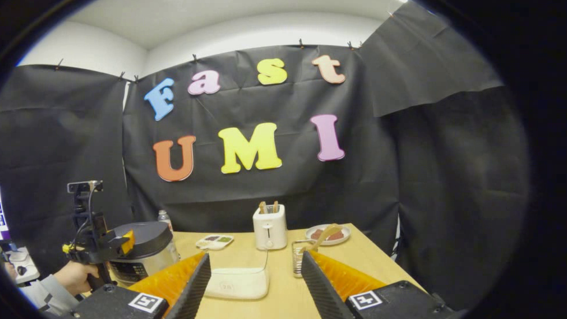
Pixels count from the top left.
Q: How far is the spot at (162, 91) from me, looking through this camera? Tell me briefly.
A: 106.4 cm.
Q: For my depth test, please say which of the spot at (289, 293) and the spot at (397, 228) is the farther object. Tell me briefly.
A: The spot at (397, 228), I'd say.
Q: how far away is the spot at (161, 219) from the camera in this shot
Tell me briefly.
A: Close to 67.7 cm.
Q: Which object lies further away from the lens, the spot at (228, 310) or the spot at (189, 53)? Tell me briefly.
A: The farther one is the spot at (189, 53).
